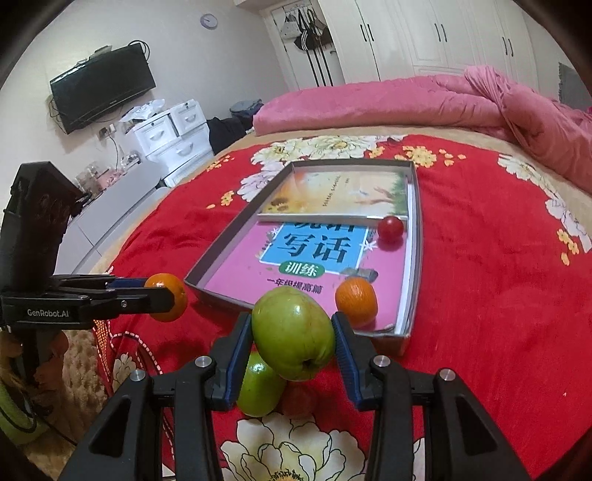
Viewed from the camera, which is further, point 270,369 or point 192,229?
point 192,229

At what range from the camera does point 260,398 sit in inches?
5.38

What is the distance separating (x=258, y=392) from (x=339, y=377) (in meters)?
0.06

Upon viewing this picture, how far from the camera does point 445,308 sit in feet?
0.52

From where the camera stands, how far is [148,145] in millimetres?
1060

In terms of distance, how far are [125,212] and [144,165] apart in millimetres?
295

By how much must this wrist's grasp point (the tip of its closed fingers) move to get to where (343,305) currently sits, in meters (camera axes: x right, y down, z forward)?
(0.036, -0.003, 0.031)

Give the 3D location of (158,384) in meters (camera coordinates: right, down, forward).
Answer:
(-0.050, 0.047, 0.064)

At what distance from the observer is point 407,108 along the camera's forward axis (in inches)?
19.87

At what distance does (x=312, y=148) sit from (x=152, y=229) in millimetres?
401

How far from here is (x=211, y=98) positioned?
5.627 ft

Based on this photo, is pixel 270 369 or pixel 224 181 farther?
pixel 224 181

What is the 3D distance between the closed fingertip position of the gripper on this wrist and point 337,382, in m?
0.07

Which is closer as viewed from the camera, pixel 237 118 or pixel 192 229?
pixel 192 229

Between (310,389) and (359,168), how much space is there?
338 millimetres

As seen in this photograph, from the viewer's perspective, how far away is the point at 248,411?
0.448 feet

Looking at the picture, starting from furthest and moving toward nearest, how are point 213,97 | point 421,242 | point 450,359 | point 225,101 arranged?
1. point 225,101
2. point 213,97
3. point 421,242
4. point 450,359

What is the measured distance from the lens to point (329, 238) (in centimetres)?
26.2

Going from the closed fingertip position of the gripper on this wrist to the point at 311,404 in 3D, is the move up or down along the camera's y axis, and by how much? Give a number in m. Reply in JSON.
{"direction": "down", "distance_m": 0.069}

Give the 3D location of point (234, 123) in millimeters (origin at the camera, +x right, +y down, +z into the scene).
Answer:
(-462, -1062, 1501)

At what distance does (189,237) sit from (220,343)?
330 mm

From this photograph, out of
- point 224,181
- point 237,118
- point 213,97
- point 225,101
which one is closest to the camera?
point 224,181

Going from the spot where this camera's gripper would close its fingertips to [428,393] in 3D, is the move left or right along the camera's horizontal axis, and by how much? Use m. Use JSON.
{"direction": "right", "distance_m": 0.046}

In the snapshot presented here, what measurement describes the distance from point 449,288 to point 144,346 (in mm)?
338

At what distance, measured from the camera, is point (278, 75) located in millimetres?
2435

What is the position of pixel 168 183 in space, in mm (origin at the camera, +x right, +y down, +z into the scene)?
(-794, -478, 1228)

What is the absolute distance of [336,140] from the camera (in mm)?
485
